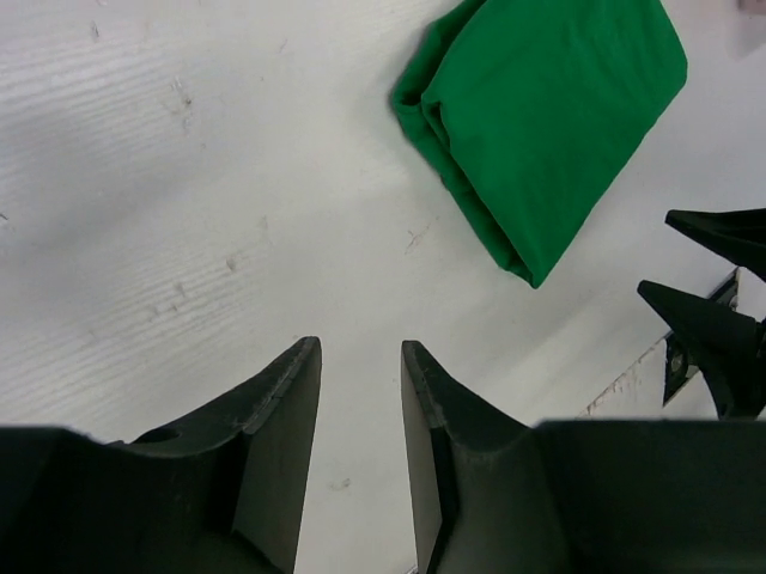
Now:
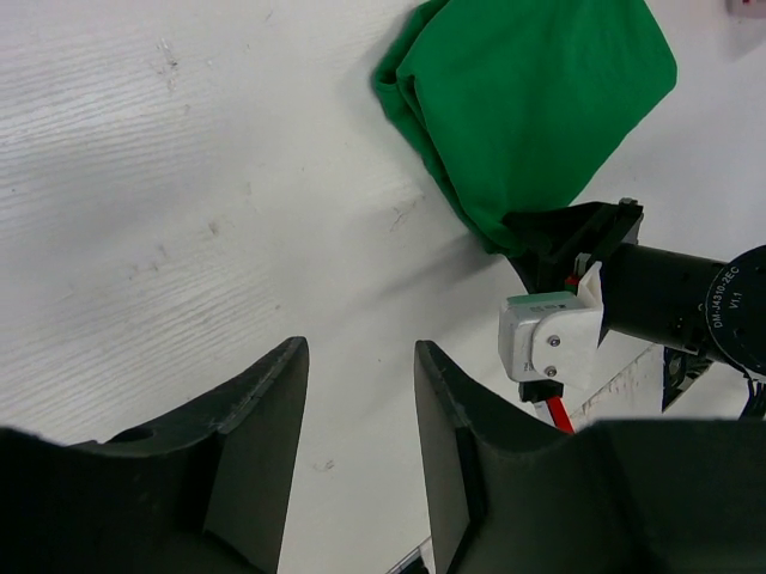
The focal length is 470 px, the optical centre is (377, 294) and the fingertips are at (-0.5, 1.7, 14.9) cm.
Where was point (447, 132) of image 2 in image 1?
[468, 154]
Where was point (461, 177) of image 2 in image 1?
[488, 194]
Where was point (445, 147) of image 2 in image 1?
[469, 166]
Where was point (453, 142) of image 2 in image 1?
[473, 163]
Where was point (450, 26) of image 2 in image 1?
[472, 46]
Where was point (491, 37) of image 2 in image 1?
[513, 52]
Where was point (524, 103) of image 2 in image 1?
[546, 114]
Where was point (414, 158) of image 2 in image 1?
[432, 177]
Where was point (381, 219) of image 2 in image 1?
[396, 242]
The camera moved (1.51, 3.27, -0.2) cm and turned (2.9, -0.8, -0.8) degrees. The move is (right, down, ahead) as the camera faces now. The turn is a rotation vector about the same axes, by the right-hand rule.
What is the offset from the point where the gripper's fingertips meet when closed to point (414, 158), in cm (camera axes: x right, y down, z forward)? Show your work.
Match in image 1: (432, 177)
Lens distortion: small
Without the rotation = (432, 177) rotated by (-2.9, 0.8, 0.8) degrees = (439, 203)
Disparity in y = 203 - 158 = 45 px
Pixels from centre = 203 - 294 = -91 px
Depth = (focal length * move down - pixels from centre * move ahead) / disparity = (470 * 3.27 - (-91) * (-0.2)) / 45 = (1536.9 - 18.2) / 45 = 1518.7 / 45 = 33.7 cm
Right of the camera = (x - centre x) * depth / focal length = (414 - 377) * 33.7 / 470 = 2.7 cm
Down from the camera = (y - centre y) * depth / focal length = (158 - 294) * 33.7 / 470 = -9.8 cm
Offset = (right, down, depth) - fingertips = (2.7, -9.8, 33.7) - (-0.5, 1.7, 14.9) = (3.2, -11.5, 18.8) cm
Would the fingertips close on that exact spot? no
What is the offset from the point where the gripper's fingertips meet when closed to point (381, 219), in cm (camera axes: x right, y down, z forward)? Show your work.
Match in image 1: (396, 242)
Lens distortion: small
Without the rotation = (396, 242) rotated by (-2.9, 0.8, 0.8) degrees = (403, 266)
Disparity in y = 266 - 219 = 47 px
Pixels from centre = 266 - 294 = -28 px
Depth = (focal length * move down - pixels from centre * move ahead) / disparity = (470 * 3.27 - (-28) * (-0.2)) / 47 = (1536.9 - 5.6) / 47 = 1531.3 / 47 = 32.6 cm
Right of the camera = (x - centre x) * depth / focal length = (381 - 377) * 32.6 / 470 = 0.3 cm
Down from the camera = (y - centre y) * depth / focal length = (219 - 294) * 32.6 / 470 = -5.2 cm
Offset = (right, down, depth) - fingertips = (0.3, -5.2, 32.6) - (-0.5, 1.7, 14.9) = (0.8, -6.9, 17.7) cm
Would the fingertips close on that exact spot? no
